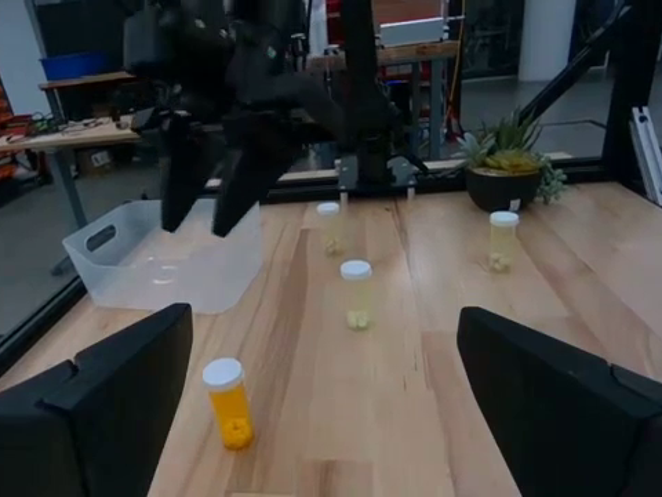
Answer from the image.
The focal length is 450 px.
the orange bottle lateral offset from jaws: 54 mm left
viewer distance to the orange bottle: 290 mm
